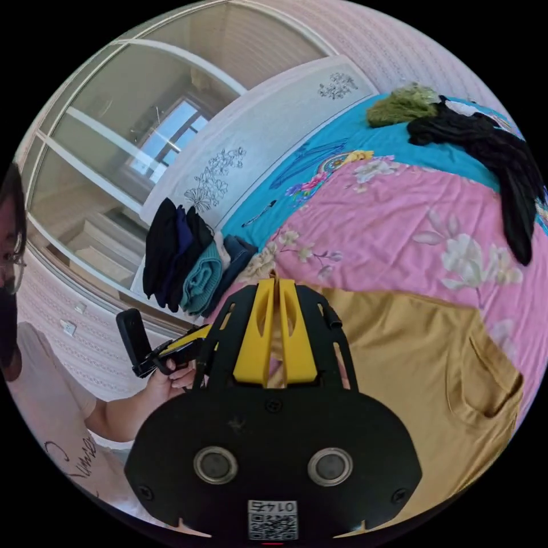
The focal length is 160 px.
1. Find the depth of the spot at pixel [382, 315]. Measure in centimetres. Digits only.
18.9
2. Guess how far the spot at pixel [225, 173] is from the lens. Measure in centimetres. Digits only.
71.0
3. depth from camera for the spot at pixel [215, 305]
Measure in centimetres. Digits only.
50.7
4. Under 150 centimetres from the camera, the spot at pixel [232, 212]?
Yes
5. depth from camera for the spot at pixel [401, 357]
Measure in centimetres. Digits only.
14.9
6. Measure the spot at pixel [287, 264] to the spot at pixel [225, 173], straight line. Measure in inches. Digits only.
27.0
